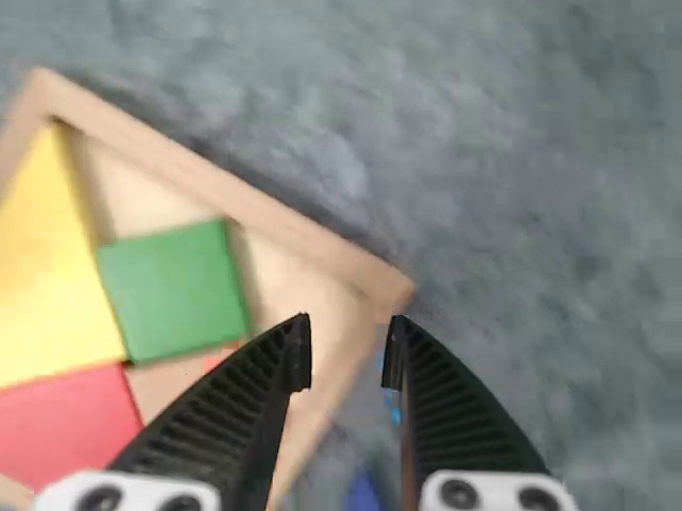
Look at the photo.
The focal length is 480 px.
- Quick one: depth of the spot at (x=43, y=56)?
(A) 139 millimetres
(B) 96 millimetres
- A
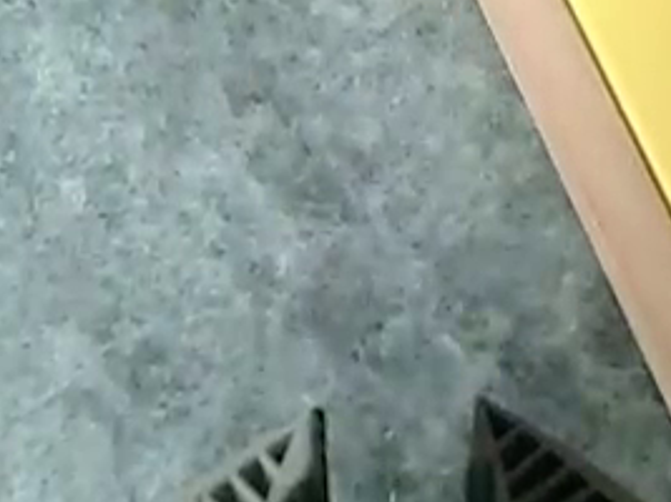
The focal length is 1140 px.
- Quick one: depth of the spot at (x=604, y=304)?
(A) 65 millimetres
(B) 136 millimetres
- B
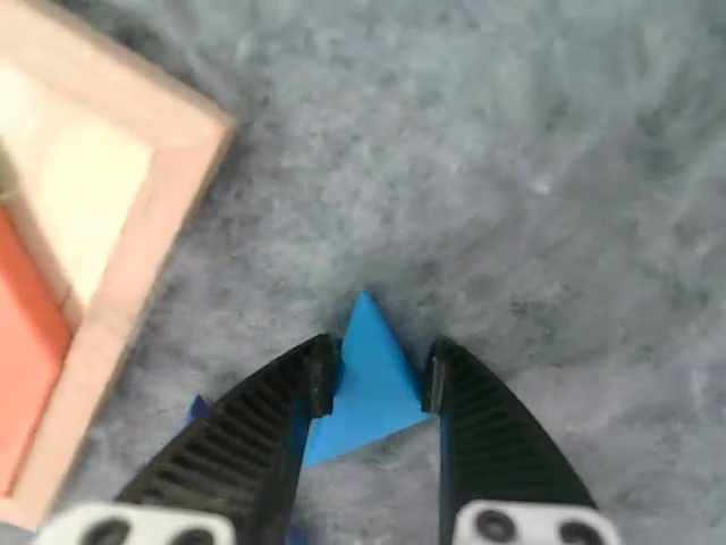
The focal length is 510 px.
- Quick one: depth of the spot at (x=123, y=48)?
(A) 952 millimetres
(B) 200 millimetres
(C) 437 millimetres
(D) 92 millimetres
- D
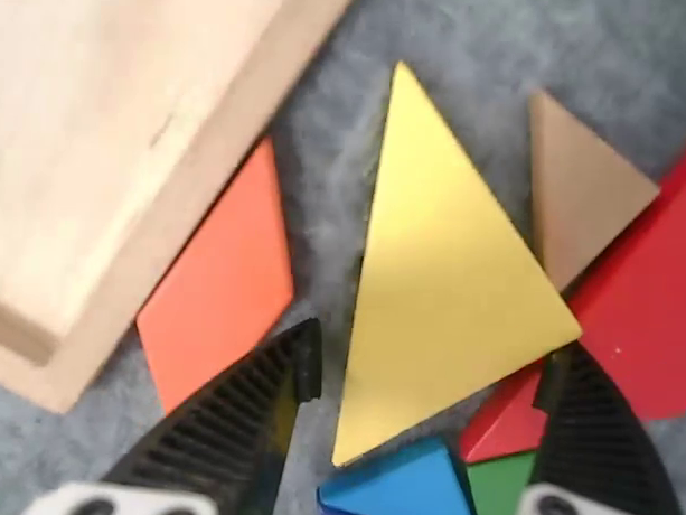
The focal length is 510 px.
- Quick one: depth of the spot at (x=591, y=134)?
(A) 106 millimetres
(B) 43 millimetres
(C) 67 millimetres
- A
